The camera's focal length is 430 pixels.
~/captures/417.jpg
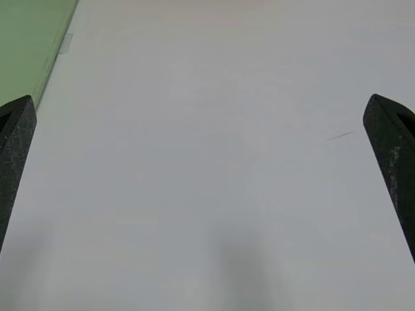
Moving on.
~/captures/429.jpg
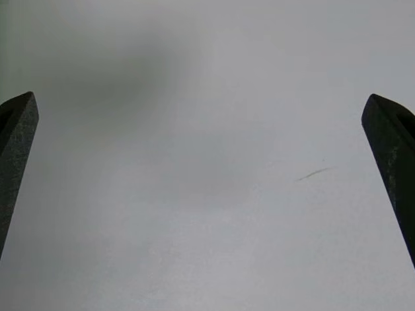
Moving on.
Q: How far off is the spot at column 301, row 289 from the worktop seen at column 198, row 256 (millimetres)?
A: The segment joining the worktop seen at column 198, row 256 and the spot at column 301, row 289 has a length of 70 millimetres.
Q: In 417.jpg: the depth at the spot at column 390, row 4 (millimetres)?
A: The photo places the spot at column 390, row 4 at a depth of 405 millimetres.
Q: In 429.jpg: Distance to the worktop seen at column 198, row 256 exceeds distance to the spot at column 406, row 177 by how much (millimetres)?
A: The range offset of the worktop seen at column 198, row 256 beyond the spot at column 406, row 177 is 165 millimetres.
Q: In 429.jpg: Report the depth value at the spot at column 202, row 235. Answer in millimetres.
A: The depth at the spot at column 202, row 235 is 267 millimetres.
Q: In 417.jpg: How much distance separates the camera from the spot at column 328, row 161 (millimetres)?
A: The estimated depth of the spot at column 328, row 161 from the camera is 258 millimetres.
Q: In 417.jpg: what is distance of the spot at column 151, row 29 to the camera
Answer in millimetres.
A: The depth at the spot at column 151, row 29 is 354 millimetres.
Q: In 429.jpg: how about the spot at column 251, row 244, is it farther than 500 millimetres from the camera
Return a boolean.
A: False
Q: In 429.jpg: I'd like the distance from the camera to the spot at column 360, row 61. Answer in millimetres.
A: Looking through the camera, the spot at column 360, row 61 is about 287 millimetres away.
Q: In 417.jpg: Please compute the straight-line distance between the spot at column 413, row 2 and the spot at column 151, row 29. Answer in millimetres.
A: In the real scene, the spot at column 413, row 2 and the spot at column 151, row 29 are separated by 248 millimetres, point to point.
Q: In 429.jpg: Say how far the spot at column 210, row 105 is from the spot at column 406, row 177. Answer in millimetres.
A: The 3D distance between the spot at column 210, row 105 and the spot at column 406, row 177 comes to 171 millimetres.
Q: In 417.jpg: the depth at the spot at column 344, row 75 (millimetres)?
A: The spot at column 344, row 75 sits 320 millimetres from the camera.
